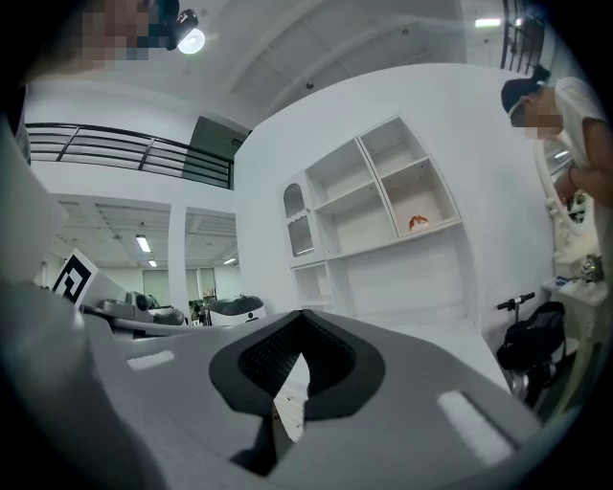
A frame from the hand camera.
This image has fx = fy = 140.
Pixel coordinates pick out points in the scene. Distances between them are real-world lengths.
[request] For the log: distance between point (354, 204) and point (259, 285)? No need to be exact. Tell me briefly.
[reply] The distance from point (354, 204) to point (259, 285) is 139 cm.
[request] How far apart are point (246, 260) and point (297, 133) in real space, point to point? No need to be exact. Answer in a sentence.
[reply] A string stretched from point (246, 260) to point (297, 133) would measure 166 cm.
[request] Check which of point (212, 125) and point (297, 133) is farther from the camera. Answer in a sentence.
[reply] Of point (212, 125) and point (297, 133), the one sitting further away is point (212, 125).
[request] Estimate how far from the lens point (246, 260) is. No need to be exact. Tell me briefly.
[reply] The distance between the lens and point (246, 260) is 187 cm.
